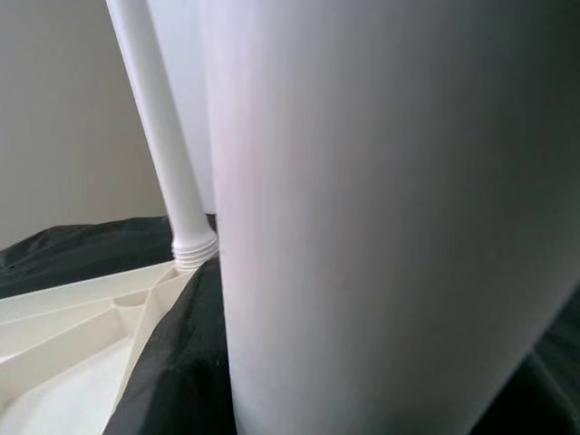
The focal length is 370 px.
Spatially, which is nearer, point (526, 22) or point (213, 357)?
point (526, 22)

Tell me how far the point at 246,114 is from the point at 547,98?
36 mm

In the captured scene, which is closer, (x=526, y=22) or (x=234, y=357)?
(x=526, y=22)

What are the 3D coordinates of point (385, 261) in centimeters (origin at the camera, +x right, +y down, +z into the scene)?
(1.3, 0.7, 5.0)

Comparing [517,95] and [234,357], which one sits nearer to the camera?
[517,95]

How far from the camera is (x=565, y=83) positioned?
40mm

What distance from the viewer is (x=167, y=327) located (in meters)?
0.064

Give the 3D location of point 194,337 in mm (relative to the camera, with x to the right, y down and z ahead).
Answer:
(-16, 21, 63)

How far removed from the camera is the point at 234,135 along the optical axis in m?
0.053

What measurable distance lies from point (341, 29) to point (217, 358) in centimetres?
5.2

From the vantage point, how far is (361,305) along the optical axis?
0.053 metres

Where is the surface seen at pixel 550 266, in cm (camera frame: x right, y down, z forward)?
(3.7, 0.8, 5.2)

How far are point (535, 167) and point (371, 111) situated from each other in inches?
0.83

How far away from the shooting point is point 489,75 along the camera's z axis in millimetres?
40

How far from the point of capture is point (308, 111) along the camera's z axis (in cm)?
4.5

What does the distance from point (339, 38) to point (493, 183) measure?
0.025 metres

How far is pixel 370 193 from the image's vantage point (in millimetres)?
46

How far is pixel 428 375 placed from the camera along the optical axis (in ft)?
0.192

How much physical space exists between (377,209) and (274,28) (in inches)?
1.00

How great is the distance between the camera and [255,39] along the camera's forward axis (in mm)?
45
